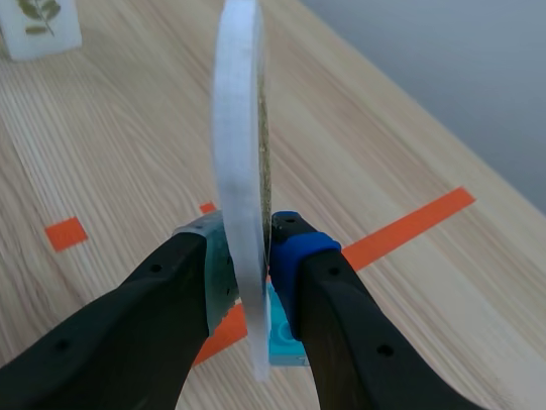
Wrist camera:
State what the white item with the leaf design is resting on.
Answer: It is resting on the light wood-grain surface.
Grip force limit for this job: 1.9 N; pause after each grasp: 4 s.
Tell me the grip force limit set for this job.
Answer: 1.9 N
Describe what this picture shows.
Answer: A black gripper holds a thin, white-edged object upright above a light wooden surface marked with orange tape, with a bright blue item below and a white item with a leaf design in the corner.
What's the distance to the white leaf card at (239, 145) from the camera position? Use inches. Answer in JSON.
Answer: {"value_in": 3.0}
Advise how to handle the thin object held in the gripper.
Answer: Grip its flat faces gently and steadily.
